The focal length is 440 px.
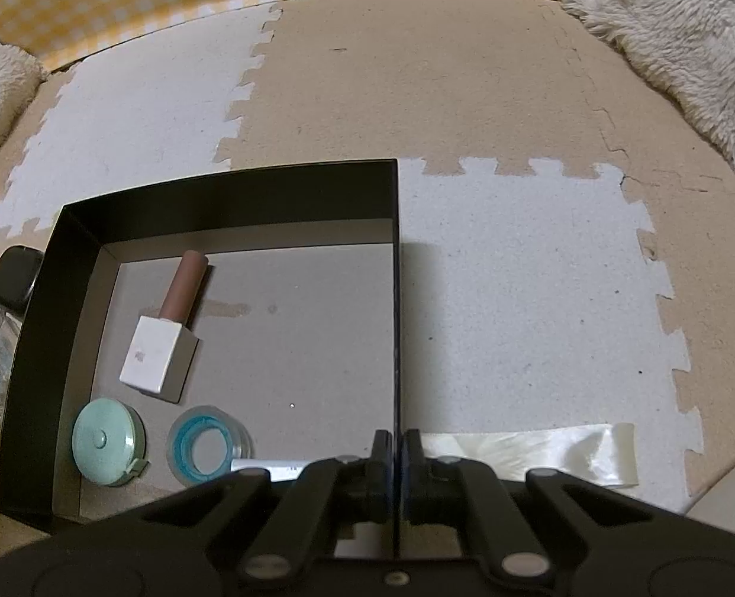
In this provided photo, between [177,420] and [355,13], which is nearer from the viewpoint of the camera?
[177,420]

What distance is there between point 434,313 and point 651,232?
0.522 feet

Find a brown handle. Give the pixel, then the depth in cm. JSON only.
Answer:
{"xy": [183, 288], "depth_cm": 23.8}

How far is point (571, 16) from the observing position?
0.369m

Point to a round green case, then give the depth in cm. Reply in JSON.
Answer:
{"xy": [106, 441], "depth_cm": 20.5}

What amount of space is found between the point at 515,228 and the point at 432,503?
0.206 meters

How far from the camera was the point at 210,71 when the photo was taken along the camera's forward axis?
1.205 feet

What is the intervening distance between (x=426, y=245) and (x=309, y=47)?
0.819 feet

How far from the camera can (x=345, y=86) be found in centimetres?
32.9

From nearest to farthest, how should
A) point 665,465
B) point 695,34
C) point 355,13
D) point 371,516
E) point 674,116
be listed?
point 371,516 → point 665,465 → point 695,34 → point 674,116 → point 355,13

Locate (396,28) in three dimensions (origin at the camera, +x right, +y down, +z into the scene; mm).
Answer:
(22, -260, 366)

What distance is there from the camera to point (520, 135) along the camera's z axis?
0.945 ft

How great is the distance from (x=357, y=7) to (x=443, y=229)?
0.306 m

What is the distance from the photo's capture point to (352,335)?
0.758ft

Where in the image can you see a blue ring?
(208, 446)

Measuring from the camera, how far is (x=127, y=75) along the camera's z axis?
398 mm

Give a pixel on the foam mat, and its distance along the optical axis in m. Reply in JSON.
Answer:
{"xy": [509, 305], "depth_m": 0.232}

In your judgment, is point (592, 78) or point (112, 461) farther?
point (592, 78)

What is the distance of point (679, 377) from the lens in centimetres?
20.2

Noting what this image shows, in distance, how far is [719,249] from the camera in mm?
235

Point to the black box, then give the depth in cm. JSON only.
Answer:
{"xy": [249, 186], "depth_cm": 21.1}

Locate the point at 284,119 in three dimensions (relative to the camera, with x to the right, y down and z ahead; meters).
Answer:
(-0.065, -0.138, 0.318)
